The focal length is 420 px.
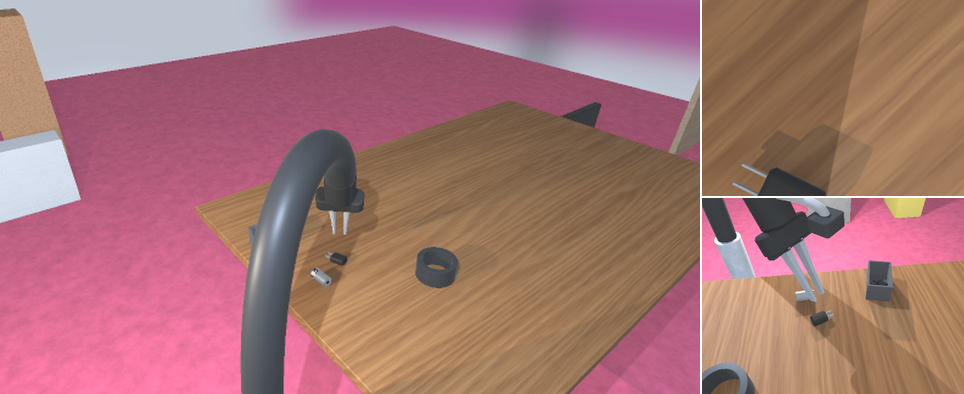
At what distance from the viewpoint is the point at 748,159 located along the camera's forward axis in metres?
0.26

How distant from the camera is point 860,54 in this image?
0.27 meters

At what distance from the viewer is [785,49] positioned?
0.27 meters

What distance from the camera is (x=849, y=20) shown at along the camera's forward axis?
274 mm

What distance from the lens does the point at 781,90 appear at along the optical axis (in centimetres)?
26.7

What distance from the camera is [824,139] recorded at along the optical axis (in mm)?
266

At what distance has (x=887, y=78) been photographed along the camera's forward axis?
27.2cm

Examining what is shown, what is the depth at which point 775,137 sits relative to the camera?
26.4cm

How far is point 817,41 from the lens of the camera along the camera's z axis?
10.67 inches
